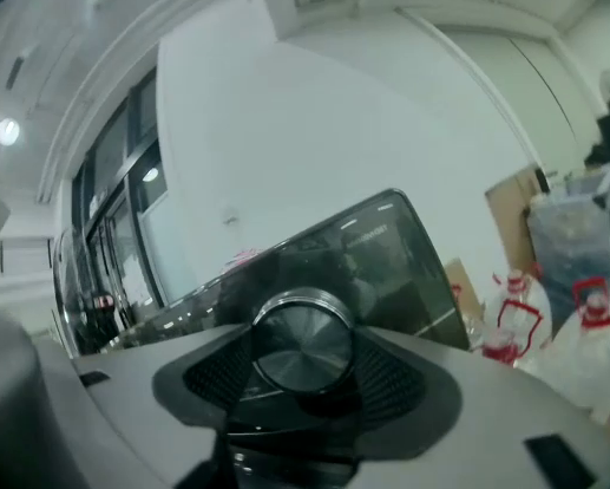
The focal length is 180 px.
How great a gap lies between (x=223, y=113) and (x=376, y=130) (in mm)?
951

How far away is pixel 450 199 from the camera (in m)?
0.73

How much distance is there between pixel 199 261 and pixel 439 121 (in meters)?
1.61

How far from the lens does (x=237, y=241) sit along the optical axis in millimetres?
951

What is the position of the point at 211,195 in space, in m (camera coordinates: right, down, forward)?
(-0.556, -0.292, 0.975)

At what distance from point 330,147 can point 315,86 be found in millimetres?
428

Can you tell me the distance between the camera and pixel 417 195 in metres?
0.76

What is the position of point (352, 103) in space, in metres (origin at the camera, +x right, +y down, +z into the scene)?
(0.255, -0.767, 0.802)

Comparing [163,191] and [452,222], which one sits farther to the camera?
[163,191]

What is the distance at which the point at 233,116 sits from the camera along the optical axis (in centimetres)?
93.4

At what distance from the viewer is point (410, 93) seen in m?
0.74

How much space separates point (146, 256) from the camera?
58.36 inches

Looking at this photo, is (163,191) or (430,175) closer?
(430,175)

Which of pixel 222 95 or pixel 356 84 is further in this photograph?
pixel 222 95

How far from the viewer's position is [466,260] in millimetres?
711

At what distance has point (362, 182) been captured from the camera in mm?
810

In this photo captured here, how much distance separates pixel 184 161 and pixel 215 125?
0.32 metres

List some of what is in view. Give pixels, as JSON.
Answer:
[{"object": "silver dial", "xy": [302, 344]}]
